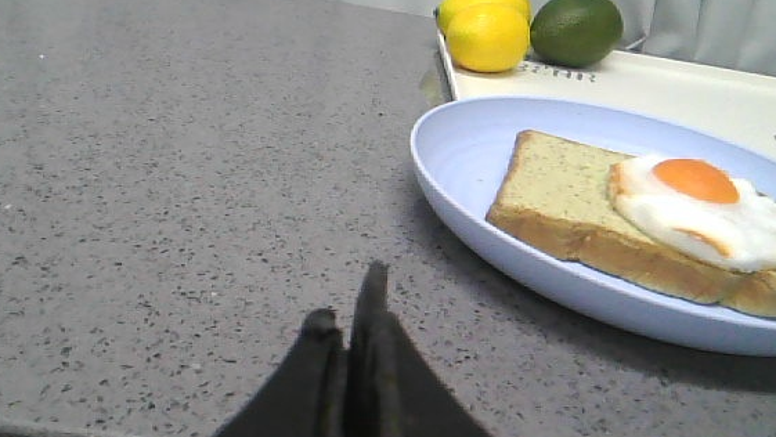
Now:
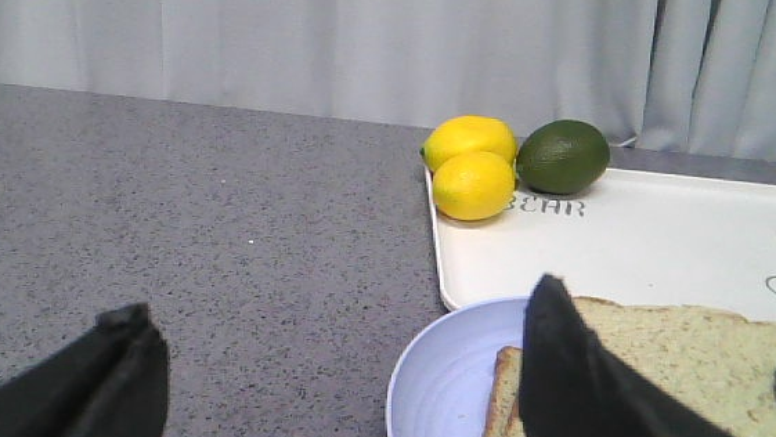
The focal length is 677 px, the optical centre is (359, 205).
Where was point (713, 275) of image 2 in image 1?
[723, 129]
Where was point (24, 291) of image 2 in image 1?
[33, 68]
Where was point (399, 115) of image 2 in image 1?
[409, 4]
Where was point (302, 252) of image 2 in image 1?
[315, 76]
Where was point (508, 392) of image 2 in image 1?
[530, 153]
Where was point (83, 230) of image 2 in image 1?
[93, 40]
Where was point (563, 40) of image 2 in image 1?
out of view
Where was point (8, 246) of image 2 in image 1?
[17, 41]
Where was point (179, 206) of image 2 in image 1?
[189, 37]
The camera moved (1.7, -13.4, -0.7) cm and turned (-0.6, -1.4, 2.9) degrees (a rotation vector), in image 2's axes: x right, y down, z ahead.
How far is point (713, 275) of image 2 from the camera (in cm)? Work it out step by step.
Same point in image 1: (723, 129)
Lens distortion: small
Corrected for the turn = (723, 129) rotated by (0.6, 1.4, -2.9) degrees = (741, 102)
Disparity in y = 102 - 275 = -173 px
Pixels from centre = 102 - 205 = -103 px
Depth = (focal length * move down - pixels from centre * move ahead) / disparity = (677 * (-13.4) - (-103) * (-0.7)) / (-173) = (-9071.8 - 72.1) / (-173) = -9143.9 / (-173) = 52.9 cm
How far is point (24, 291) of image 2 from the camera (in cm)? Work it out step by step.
Same point in image 1: (33, 68)
Lens distortion: small
Corrected for the turn = (33, 68) rotated by (0.6, 1.4, -2.9) degrees = (46, 78)
Disparity in y = 78 - 291 = -213 px
Pixels from centre = 78 - 205 = -127 px
Depth = (focal length * move down - pixels from centre * move ahead) / disparity = (677 * (-13.4) - (-127) * (-0.7)) / (-213) = (-9071.8 - 88.9) / (-213) = -9160.7 / (-213) = 43.0 cm
